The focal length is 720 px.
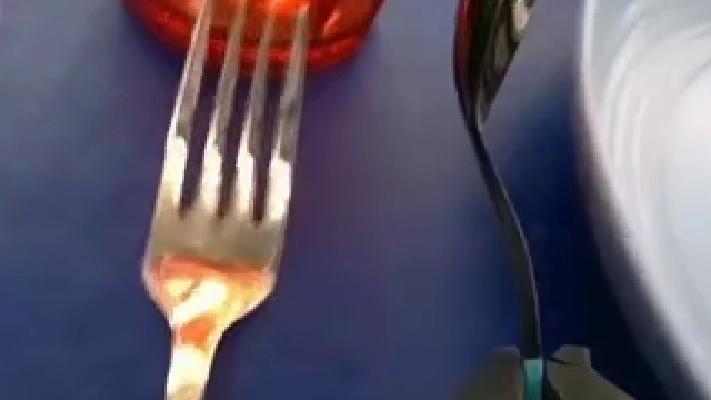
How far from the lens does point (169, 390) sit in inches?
5.23

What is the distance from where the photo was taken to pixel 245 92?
0.173 m

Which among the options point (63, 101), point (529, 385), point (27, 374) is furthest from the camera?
point (63, 101)

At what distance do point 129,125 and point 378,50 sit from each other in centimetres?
6.7

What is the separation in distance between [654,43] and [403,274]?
0.108 m

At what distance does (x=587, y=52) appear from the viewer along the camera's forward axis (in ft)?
0.529

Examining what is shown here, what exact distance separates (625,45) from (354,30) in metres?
0.075

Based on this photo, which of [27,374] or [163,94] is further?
[163,94]

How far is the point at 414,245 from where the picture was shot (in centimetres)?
16.3

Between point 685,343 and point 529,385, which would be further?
point 685,343

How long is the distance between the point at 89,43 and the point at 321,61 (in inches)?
2.03

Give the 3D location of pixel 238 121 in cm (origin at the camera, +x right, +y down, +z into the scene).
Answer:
(-2.5, -1.7, 16.8)

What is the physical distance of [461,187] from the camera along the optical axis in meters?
0.176

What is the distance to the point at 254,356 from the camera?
14.1cm

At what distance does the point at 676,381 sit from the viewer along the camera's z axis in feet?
0.448

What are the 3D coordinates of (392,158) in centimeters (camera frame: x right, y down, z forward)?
(0.9, -1.0, 17.6)

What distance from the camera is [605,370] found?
0.158 meters

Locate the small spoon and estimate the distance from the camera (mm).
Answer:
(503, 7), 113 mm
